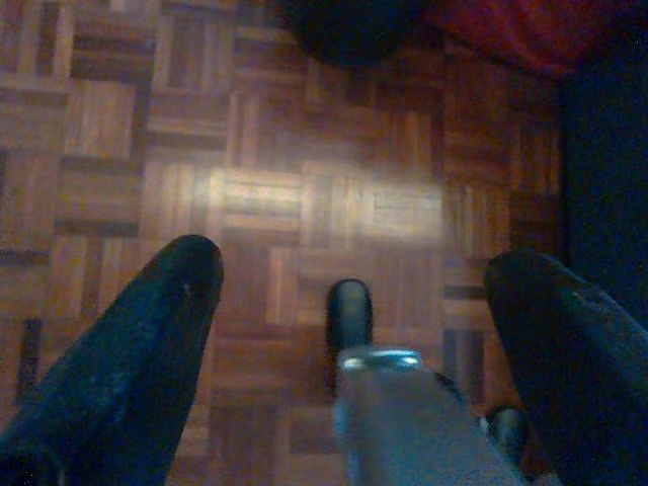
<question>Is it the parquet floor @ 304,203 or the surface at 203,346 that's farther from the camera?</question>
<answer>parquet floor @ 304,203</answer>
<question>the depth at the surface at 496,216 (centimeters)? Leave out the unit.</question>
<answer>70.4</answer>
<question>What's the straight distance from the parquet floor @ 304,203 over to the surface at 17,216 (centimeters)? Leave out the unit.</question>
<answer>43.7</answer>
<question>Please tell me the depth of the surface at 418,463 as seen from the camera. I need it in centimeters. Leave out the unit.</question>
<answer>15.6</answer>
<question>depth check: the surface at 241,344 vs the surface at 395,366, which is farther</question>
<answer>surface at 241,344</answer>
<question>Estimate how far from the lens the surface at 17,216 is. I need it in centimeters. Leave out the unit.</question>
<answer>62.3</answer>
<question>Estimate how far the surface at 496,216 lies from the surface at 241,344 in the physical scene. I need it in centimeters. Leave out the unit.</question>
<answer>47.8</answer>
